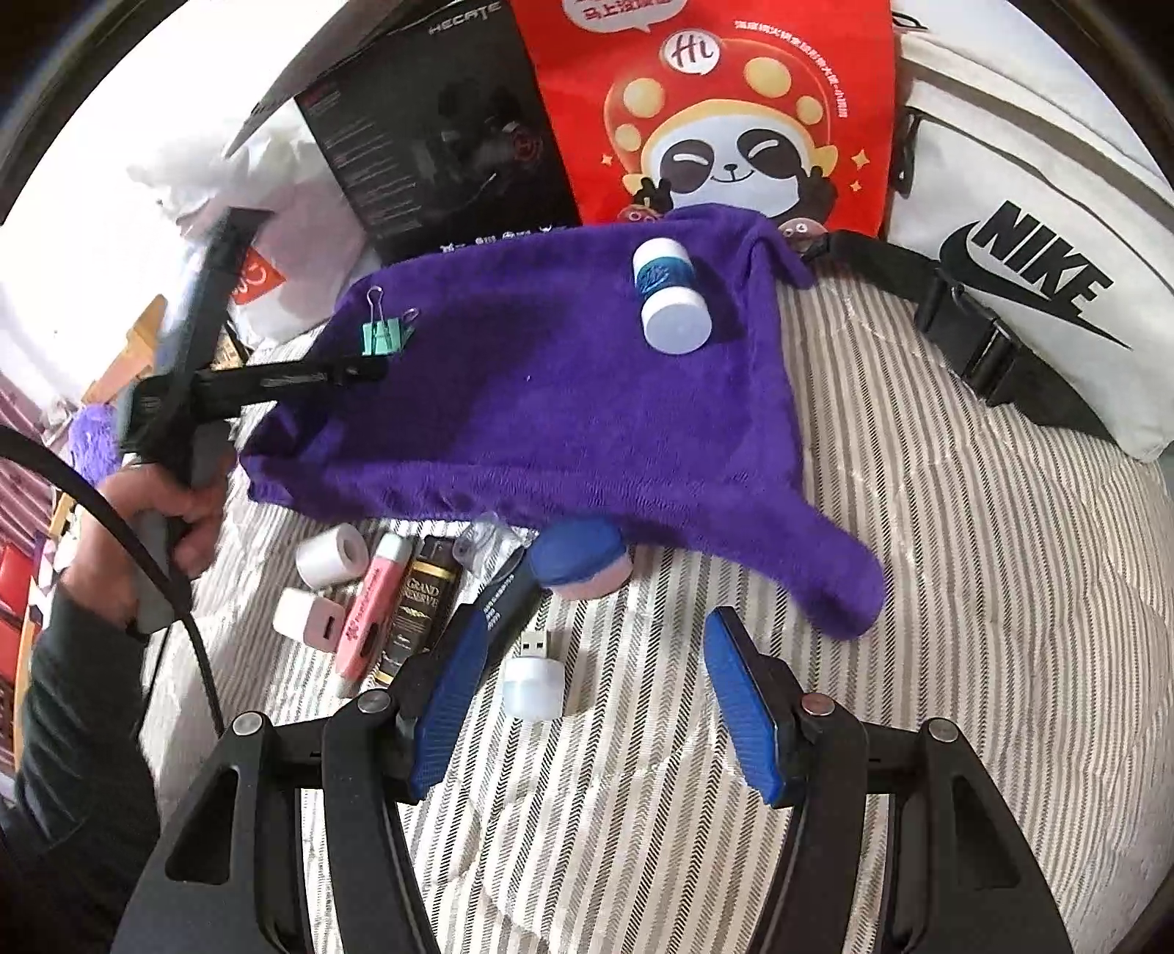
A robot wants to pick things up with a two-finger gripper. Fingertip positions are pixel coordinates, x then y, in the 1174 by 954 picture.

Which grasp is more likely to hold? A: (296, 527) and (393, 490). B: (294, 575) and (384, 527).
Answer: B

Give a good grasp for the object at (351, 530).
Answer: [[291, 568], [391, 547]]

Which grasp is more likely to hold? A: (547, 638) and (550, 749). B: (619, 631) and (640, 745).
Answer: A

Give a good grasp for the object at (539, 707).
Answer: [[491, 692], [597, 693]]

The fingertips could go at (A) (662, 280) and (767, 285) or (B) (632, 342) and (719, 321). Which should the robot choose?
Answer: B

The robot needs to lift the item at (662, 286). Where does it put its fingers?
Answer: [[621, 311], [715, 297]]

